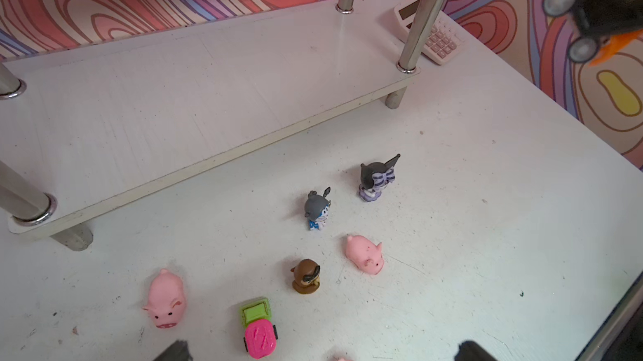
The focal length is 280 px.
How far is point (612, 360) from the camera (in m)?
0.301
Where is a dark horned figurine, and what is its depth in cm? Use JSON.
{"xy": [376, 176], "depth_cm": 31.9}
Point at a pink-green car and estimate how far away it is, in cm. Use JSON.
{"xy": [259, 333], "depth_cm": 24.6}
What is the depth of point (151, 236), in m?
0.307
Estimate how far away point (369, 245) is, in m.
0.311
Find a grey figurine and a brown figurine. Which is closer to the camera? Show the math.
Grey figurine: pixel (317, 210), depth ≈ 30.8 cm
Brown figurine: pixel (306, 275), depth ≈ 26.5 cm
Depths: 26.5 < 30.8
Answer: brown figurine
